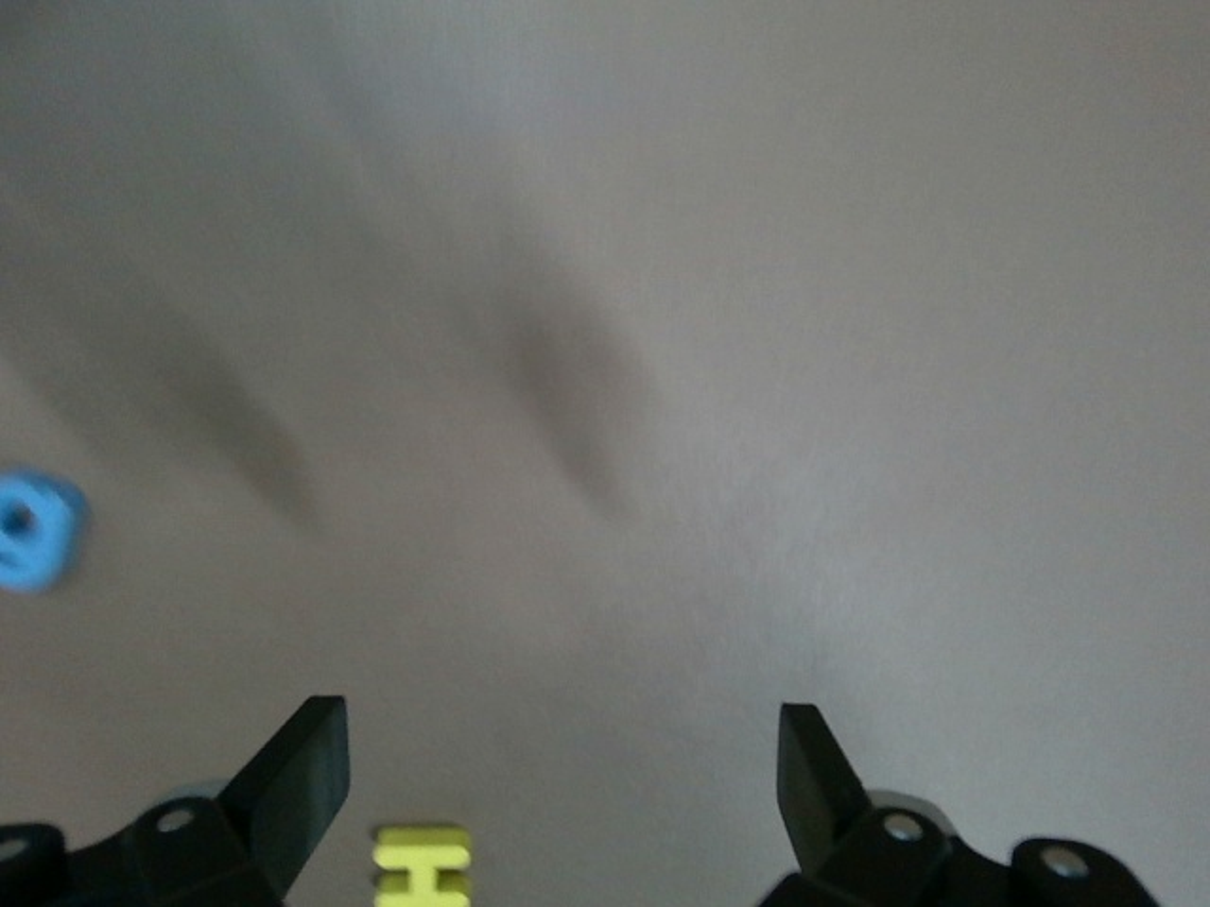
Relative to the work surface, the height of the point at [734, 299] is 0.0 cm.
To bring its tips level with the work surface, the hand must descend 7.3 cm.
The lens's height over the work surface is 21.4 cm.
